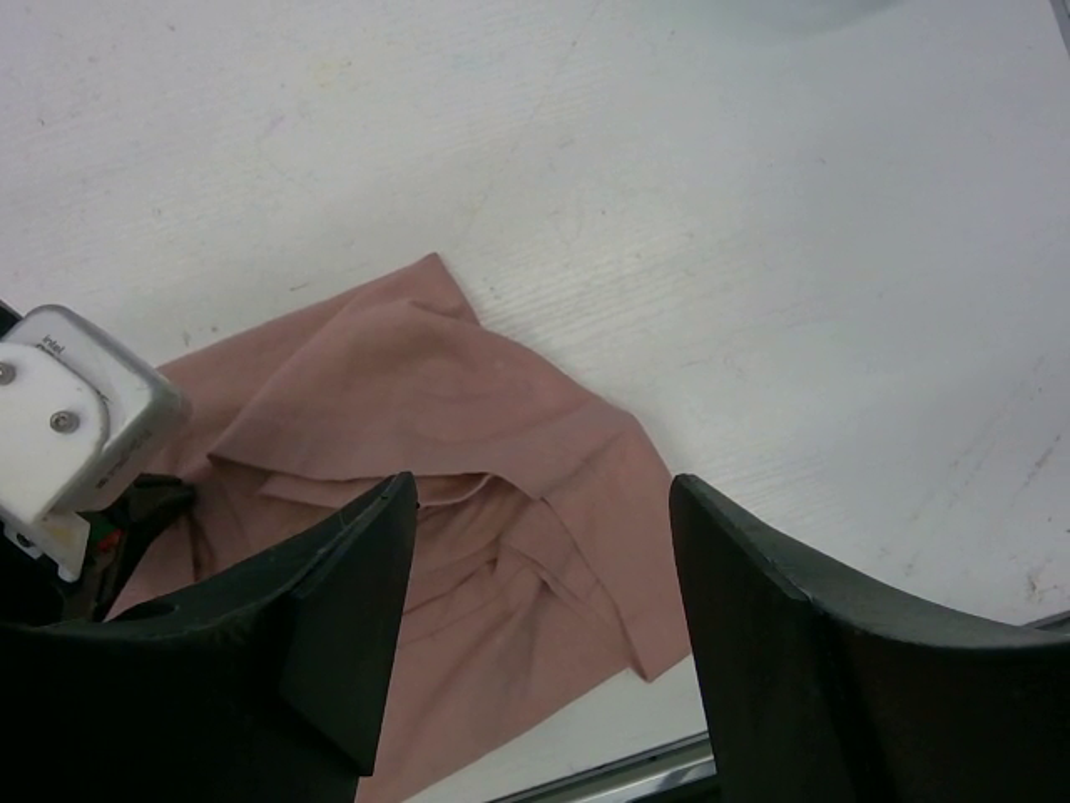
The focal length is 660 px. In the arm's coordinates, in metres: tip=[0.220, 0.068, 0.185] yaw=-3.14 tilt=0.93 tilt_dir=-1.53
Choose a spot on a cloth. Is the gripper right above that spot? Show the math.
Cloth: at (544, 593)
Where the gripper would land: (561, 471)
Gap right in the picture ≈ -0.010 m
Gap up in the picture ≈ -0.062 m
Picture right, in the arm's axes = (cos(yaw), sin(yaw)) = (cos(-3.14), sin(-3.14)) = (-1.000, -0.002)
Picture up, in the arm's axes = (-sin(yaw), cos(yaw)) = (0.002, -1.000)
Move = gap right × picture right + gap up × picture up = -0.010 × (-1.000, -0.002) + (-0.062) × (0.002, -1.000) = (0.010, 0.062) m
New position = tip + move = (0.220, 0.068) + (0.010, 0.062) = (0.230, 0.130) m
Distance to move = √(0.010² + 0.062²) = 0.063 m
Lined up (within 0.02 m)? 0.063 ≥ 0.02, so no
